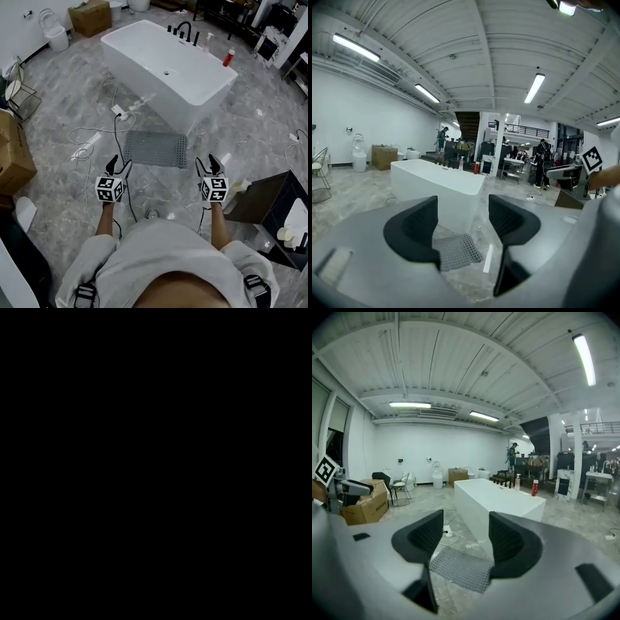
1. Compute the depth of the tub near [436, 186] in camera coordinates. Use m. Answer in a sentence.
In this image, the depth of the tub near [436, 186] is roughly 0.93 m.
2. Compute the depth of the surface at [493, 107] in camera coordinates. Use m. Answer in a sentence.
In this image, the depth of the surface at [493, 107] is roughly 3.35 m.
3. Compute the depth of the surface at [432, 155] in camera coordinates. Use m. Answer in a sentence.
In this image, the depth of the surface at [432, 155] is roughly 4.55 m.
4. Compute the depth of the surface at [526, 120] in camera coordinates. Use m. Answer in a sentence.
In this image, the depth of the surface at [526, 120] is roughly 8.51 m.
5. Compute the depth of the surface at [501, 192] in camera coordinates. Use m. Answer in a sentence.
In this image, the depth of the surface at [501, 192] is roughly 2.20 m.
